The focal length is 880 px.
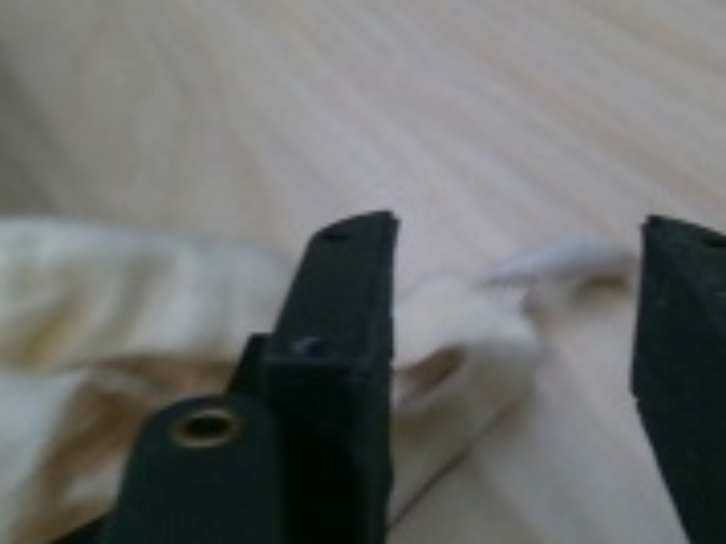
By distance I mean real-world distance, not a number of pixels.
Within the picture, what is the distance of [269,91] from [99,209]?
4.6 cm

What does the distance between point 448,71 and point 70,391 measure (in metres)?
0.118

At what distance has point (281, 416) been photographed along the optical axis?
0.235 ft

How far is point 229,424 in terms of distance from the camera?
0.070 m

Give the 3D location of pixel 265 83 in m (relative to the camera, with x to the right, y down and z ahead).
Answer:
(-0.022, -0.043, 0.202)

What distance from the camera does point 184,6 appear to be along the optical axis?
21.8 cm

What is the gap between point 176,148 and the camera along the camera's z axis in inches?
7.63

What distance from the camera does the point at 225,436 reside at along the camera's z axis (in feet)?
0.225

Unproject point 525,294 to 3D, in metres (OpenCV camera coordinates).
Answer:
(0.031, 0.004, 0.166)

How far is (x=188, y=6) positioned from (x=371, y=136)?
0.064m

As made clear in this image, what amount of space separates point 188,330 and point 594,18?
130 mm

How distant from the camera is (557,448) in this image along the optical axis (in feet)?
0.493

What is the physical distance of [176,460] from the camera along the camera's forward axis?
2.59 inches

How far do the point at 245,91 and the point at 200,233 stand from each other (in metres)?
0.039

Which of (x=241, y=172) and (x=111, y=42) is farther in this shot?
(x=111, y=42)

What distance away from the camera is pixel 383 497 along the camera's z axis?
0.273 feet

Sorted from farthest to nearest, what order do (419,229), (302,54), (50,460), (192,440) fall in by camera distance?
(302,54)
(419,229)
(50,460)
(192,440)

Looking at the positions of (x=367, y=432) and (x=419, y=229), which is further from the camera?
(x=419, y=229)

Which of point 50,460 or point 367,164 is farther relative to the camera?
point 367,164

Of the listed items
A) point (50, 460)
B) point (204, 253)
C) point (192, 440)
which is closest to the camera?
point (192, 440)

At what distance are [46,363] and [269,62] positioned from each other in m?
0.104

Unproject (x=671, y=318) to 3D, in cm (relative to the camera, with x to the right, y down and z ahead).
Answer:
(3.1, 0.5, 8.6)

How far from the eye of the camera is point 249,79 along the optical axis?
0.203 meters
